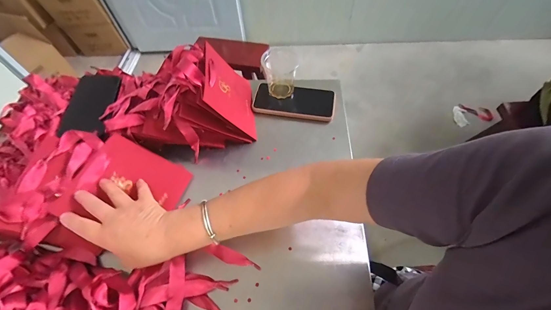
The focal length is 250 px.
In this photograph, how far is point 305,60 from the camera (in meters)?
1.757

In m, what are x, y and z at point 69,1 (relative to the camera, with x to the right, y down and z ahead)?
(-1.303, -0.966, 1.583)

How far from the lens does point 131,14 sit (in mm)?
1667

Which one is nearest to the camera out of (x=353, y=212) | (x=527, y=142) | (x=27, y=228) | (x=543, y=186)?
(x=543, y=186)

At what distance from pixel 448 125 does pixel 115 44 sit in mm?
2311

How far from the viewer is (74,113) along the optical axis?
37.87 inches

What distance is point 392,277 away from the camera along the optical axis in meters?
0.433

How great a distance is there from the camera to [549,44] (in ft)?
5.806

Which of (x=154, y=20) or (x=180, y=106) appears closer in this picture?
(x=180, y=106)

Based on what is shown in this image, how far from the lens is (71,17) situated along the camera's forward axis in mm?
1652

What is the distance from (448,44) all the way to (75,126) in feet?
7.845

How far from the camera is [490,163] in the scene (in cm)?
17.0

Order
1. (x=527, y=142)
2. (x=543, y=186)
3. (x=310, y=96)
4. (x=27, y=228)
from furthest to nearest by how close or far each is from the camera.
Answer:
(x=310, y=96) > (x=27, y=228) > (x=527, y=142) > (x=543, y=186)

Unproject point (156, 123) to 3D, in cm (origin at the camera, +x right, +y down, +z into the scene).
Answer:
(-20.7, -5.4, 43.6)

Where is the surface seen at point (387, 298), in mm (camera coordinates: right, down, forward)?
(178, 227, 399)

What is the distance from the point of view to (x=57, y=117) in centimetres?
44.7

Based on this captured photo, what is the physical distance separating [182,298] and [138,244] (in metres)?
0.098

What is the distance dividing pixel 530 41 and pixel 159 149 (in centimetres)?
256.7

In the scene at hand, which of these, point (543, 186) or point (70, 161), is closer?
point (543, 186)

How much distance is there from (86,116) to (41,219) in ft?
2.624

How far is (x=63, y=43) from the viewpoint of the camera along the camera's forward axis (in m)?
1.823

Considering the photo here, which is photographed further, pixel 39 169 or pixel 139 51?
pixel 139 51

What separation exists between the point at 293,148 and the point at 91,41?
6.726 feet
